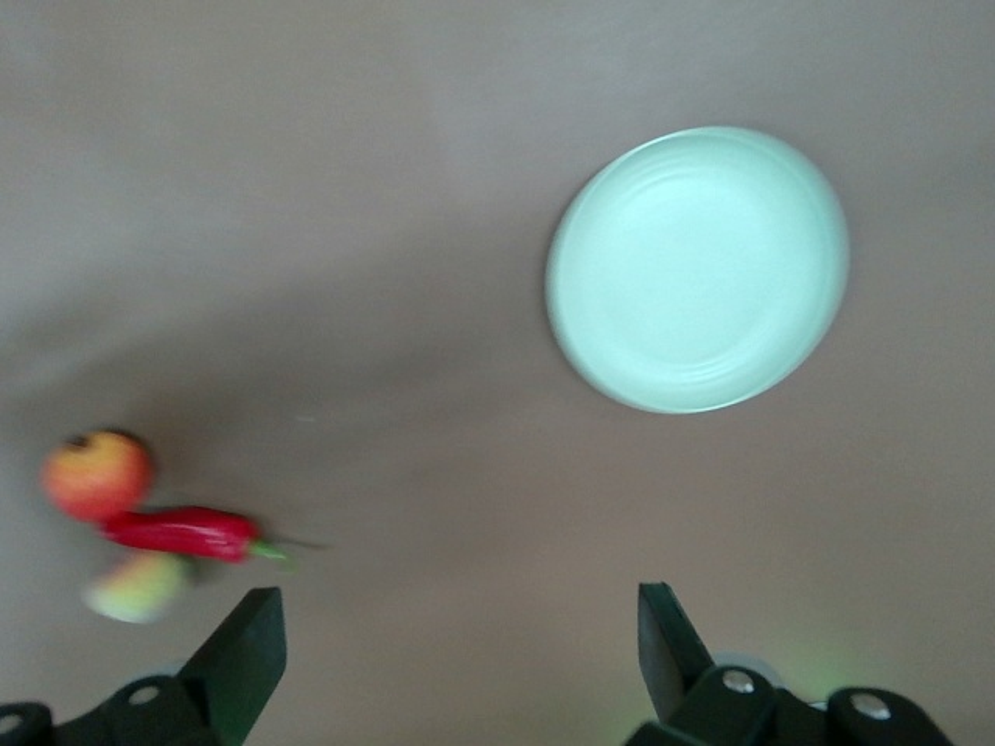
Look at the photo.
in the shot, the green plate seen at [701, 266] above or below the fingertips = above
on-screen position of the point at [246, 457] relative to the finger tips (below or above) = above
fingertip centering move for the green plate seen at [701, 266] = 178 millimeters right / 110 millimeters up
